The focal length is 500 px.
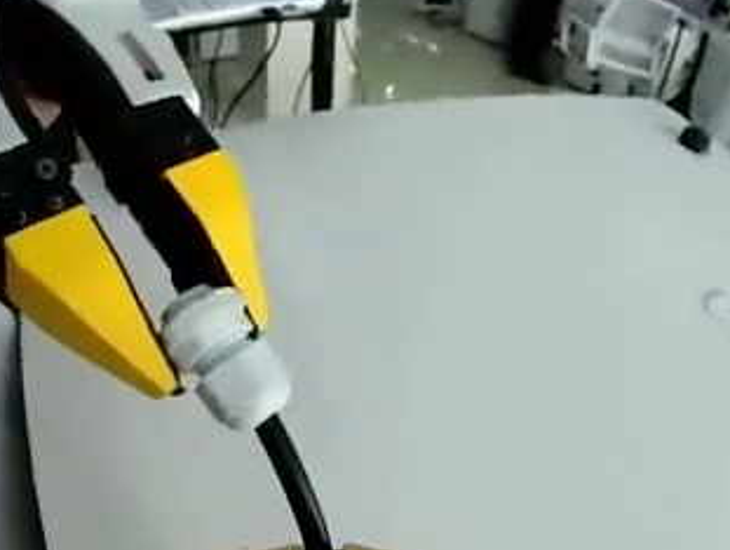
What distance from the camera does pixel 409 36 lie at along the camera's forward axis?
3594 millimetres

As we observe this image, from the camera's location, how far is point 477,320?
1.189ft

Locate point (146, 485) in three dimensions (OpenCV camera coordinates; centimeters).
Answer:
(-11.8, 11.6, 23.7)

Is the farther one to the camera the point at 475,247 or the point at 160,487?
the point at 475,247

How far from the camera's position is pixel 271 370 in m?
0.102

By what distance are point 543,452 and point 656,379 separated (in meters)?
0.134

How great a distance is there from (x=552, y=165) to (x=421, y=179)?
192mm

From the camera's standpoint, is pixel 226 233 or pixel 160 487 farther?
pixel 160 487

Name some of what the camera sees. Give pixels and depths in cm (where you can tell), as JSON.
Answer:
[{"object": "cable", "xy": [299, 471]}, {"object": "gland", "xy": [221, 365], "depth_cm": 9.9}]

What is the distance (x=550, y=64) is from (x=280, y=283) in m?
3.303

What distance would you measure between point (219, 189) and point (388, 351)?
0.751 feet

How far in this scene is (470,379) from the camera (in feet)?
1.053

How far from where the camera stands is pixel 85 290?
0.297ft

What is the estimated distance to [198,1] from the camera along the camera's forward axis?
0.485 meters

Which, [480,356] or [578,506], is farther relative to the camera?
[480,356]

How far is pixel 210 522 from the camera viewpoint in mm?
228

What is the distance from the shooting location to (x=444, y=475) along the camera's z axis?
267 mm

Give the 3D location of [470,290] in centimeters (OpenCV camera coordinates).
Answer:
(8.3, 1.1, 38.7)
